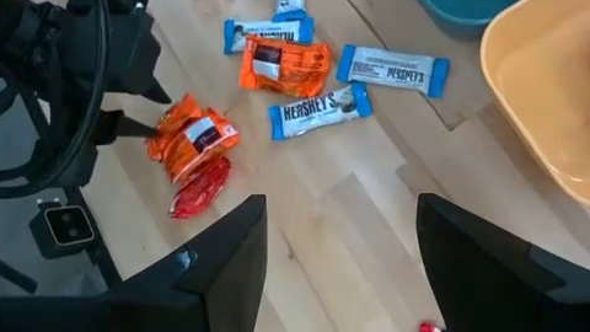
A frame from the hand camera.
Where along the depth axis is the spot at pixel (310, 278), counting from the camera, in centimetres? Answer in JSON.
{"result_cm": 36.8}
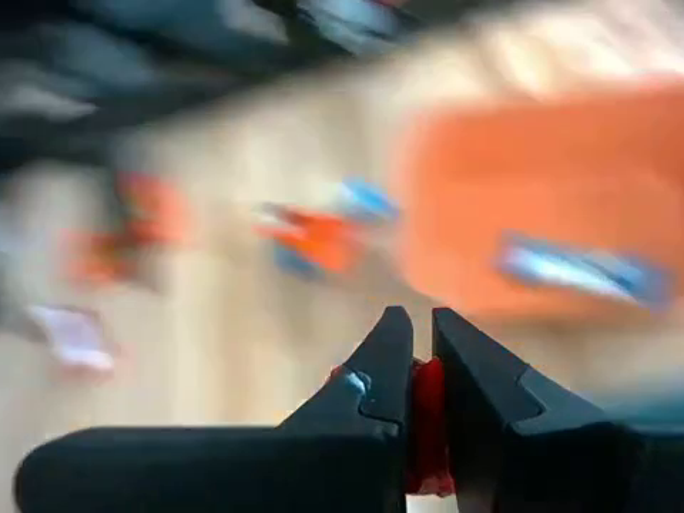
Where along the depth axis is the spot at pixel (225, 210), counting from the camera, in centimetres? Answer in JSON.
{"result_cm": 43.5}
